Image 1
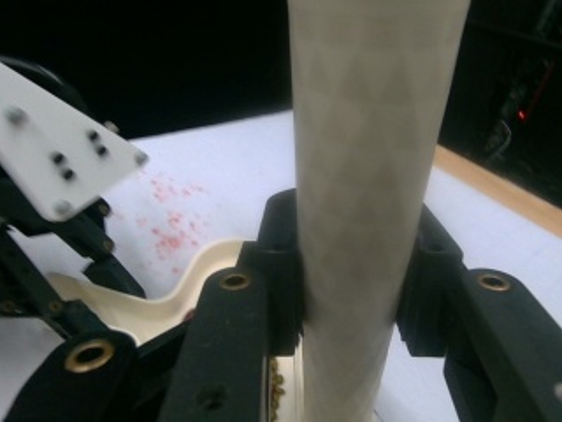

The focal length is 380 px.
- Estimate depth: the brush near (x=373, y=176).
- ~2.4 inches
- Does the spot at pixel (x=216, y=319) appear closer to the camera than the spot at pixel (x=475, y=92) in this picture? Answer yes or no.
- yes
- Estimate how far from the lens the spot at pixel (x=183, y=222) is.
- ~13.4 inches
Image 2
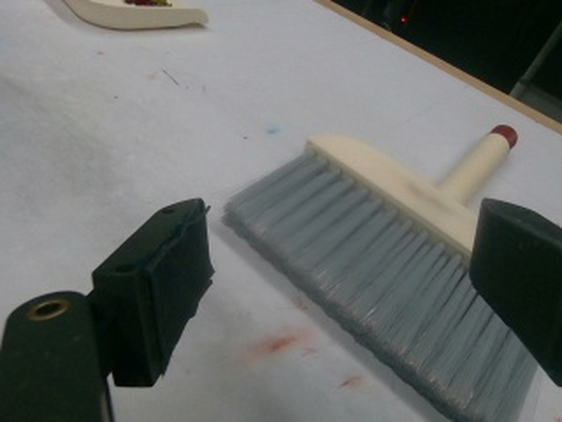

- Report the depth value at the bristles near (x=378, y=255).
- ~7.0 inches
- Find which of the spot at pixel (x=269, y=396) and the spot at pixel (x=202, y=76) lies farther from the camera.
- the spot at pixel (x=202, y=76)
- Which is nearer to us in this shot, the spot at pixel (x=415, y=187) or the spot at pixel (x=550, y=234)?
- the spot at pixel (x=550, y=234)
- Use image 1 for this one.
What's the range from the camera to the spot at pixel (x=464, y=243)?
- ~13.7 inches
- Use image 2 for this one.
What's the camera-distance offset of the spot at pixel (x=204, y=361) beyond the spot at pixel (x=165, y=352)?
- ~2.7 inches
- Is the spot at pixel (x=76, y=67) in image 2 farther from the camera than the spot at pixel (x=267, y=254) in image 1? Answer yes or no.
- yes
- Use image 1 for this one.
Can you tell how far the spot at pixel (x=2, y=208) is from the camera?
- ~6.7 inches
